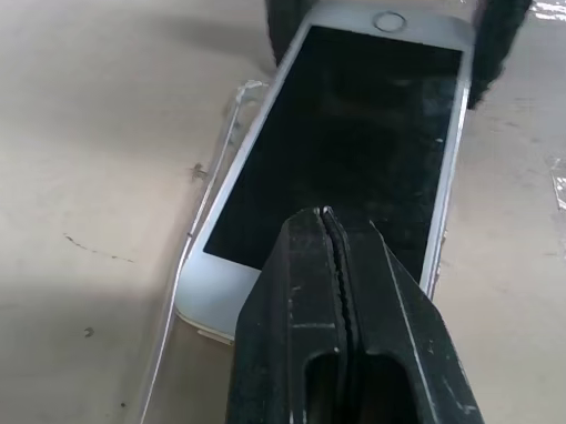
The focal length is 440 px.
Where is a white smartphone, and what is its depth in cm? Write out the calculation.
Position in the image: (355, 130)
Edge pixels: (234, 159), (447, 196)
Apparent size = √((447 - 234)² + (196 - 159)²) = 216 px
Real size ≈ 5.6 cm
Distance from the camera = focal length · real size / apparent size = 440 · 5.6 / 216 = 11.4 cm
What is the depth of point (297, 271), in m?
0.070
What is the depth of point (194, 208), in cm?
11.7
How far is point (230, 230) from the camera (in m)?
0.104
